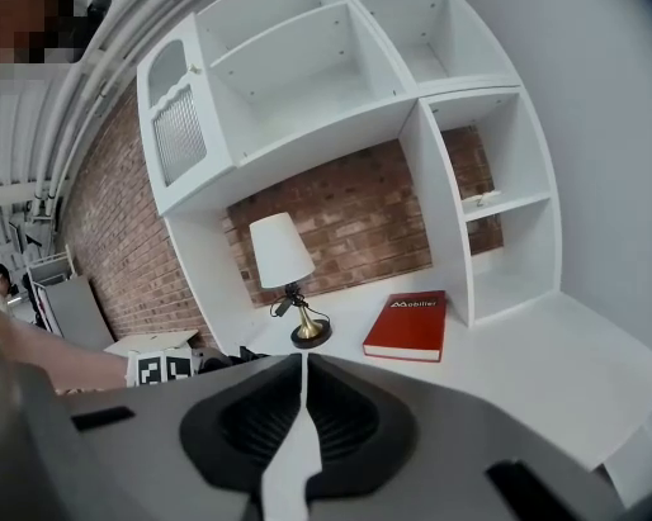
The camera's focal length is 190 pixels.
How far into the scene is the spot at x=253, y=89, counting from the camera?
467 millimetres

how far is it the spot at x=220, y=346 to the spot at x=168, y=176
538 millimetres

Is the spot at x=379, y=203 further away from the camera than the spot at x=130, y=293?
no

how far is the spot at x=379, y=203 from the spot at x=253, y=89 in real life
572 millimetres

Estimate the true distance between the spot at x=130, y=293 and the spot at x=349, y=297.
1624 millimetres

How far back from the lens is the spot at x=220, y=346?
527 millimetres

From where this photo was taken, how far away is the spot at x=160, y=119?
359 millimetres

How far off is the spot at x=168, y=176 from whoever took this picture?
402 millimetres

